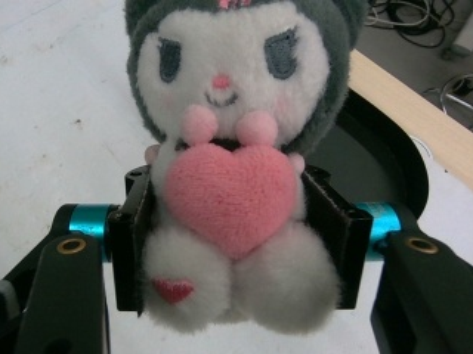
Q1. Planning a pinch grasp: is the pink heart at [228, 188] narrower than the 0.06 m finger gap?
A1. yes

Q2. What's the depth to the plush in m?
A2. 0.08 m

